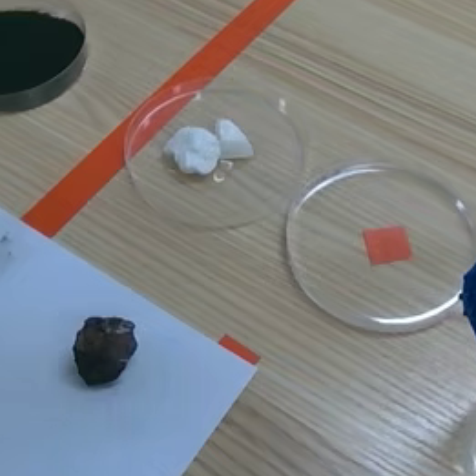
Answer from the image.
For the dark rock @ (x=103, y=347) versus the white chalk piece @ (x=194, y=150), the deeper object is the white chalk piece.
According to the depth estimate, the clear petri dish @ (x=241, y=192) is 35.4 cm from the camera.
